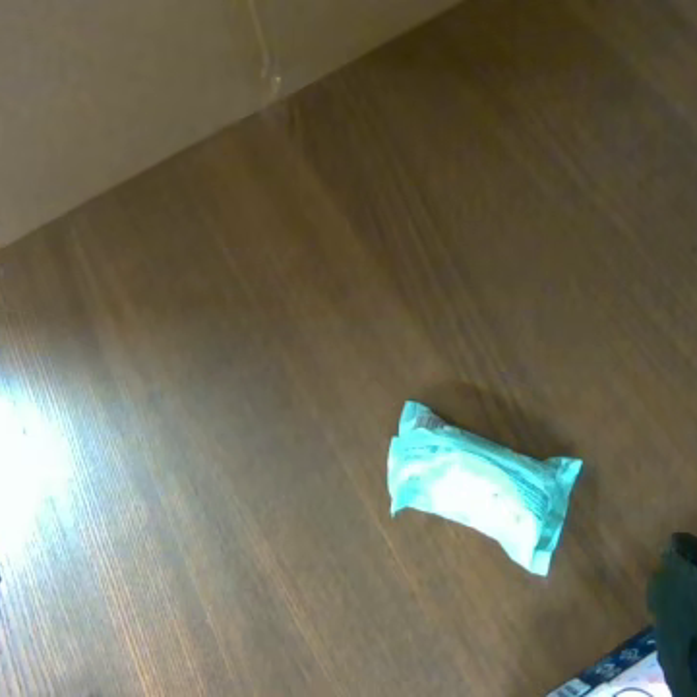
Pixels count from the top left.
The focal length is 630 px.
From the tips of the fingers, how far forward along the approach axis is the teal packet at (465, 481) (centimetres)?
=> approx. 24.4 centimetres
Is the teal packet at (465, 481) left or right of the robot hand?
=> right
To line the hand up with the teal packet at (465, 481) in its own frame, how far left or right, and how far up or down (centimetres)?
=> 7.3 centimetres right and 17.2 centimetres down
